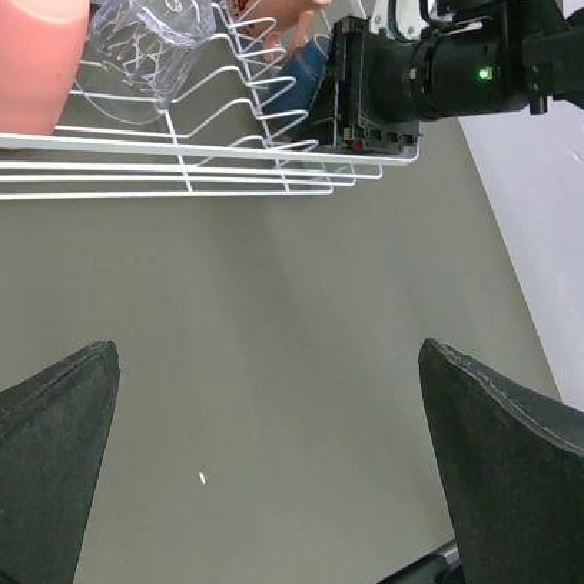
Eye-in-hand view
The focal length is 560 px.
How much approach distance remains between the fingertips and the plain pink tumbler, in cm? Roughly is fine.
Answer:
19 centimetres
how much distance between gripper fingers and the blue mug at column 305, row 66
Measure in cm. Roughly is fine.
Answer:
39 centimetres
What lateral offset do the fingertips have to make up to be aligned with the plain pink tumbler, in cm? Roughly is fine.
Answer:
14 centimetres left
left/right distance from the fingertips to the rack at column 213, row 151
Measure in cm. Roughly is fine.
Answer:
4 centimetres left
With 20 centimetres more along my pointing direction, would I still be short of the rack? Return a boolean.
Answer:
True
